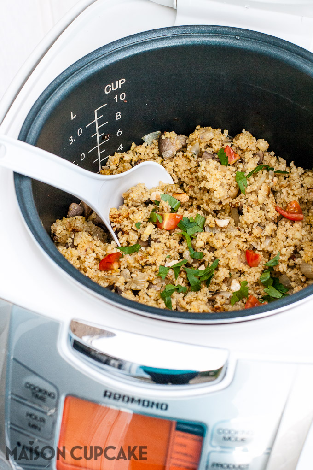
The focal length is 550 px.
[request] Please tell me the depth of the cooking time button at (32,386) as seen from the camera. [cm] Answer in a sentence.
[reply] From where the picture was taken, the cooking time button at (32,386) is about 35.0 cm away.
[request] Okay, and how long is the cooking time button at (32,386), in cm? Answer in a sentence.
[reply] A ruler laid along the cooking time button at (32,386) would read about 3.5 cm.
